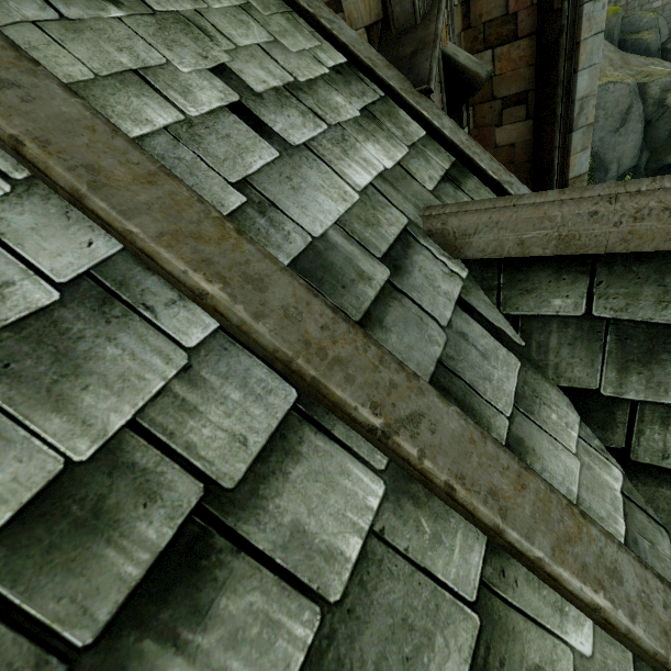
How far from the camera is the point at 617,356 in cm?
311

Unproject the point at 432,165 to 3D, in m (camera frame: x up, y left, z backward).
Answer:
(2.06, -1.17, -4.32)

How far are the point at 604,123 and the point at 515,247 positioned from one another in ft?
81.1

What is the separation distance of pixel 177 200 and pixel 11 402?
4.58 feet

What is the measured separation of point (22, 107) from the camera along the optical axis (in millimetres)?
1998

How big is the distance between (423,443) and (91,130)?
2806 mm

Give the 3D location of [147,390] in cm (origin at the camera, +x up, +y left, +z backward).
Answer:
(-28, 94, -173)

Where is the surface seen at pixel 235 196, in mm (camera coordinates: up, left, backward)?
(1023, 738, -2592)

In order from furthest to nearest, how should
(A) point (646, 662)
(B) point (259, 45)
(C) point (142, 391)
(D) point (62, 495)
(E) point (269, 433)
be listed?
(B) point (259, 45)
(A) point (646, 662)
(E) point (269, 433)
(C) point (142, 391)
(D) point (62, 495)

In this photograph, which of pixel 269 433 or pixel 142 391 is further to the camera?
pixel 269 433

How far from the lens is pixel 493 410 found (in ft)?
9.32

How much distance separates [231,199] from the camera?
2.55m

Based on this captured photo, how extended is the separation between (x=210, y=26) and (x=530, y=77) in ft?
21.8

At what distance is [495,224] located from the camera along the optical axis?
320 cm

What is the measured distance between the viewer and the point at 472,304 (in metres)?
3.39

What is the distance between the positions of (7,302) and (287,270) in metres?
1.44

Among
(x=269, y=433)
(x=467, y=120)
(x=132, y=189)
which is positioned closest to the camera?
(x=269, y=433)

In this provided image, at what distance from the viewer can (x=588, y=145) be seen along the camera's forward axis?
286 inches

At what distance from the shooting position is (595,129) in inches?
816

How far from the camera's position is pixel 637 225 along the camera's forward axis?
2.73 metres

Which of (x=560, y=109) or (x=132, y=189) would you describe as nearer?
(x=132, y=189)

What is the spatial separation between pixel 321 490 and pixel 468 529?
41.1 inches

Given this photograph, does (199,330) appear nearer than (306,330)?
Yes
